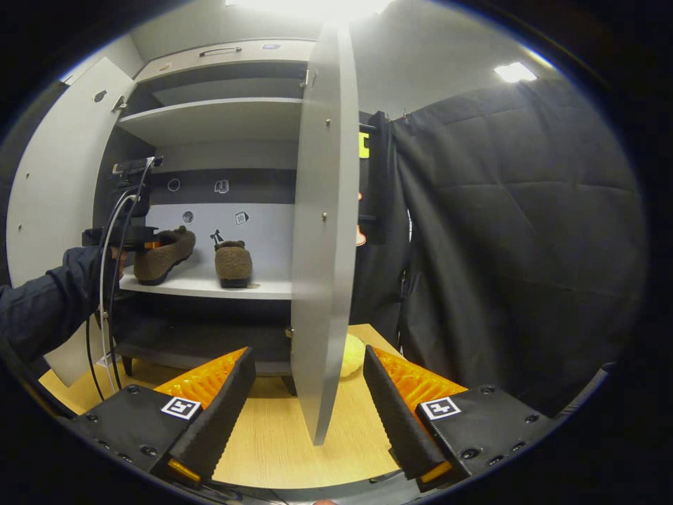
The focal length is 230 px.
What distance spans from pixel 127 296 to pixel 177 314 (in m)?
0.189

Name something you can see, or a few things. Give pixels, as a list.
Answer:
- dark sleeve (43,308)

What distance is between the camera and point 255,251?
2.086ft

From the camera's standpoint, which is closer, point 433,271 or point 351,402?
point 351,402

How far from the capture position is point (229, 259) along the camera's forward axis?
38.3 centimetres

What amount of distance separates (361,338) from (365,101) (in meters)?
1.515

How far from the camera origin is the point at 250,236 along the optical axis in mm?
625

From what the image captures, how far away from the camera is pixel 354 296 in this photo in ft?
3.639

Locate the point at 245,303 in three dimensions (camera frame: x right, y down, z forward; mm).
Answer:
(-267, 172, 611)

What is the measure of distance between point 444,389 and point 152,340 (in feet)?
1.958

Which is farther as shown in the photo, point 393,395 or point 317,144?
point 317,144

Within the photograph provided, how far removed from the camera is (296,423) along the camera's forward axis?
1.061 feet

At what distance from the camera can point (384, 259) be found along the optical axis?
113.0 cm

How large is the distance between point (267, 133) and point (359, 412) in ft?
2.765

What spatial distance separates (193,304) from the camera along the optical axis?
56.5cm

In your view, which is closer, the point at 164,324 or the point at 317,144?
the point at 317,144

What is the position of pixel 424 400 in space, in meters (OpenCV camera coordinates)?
(0.044, 0.076, 0.077)

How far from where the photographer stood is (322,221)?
0.611 feet
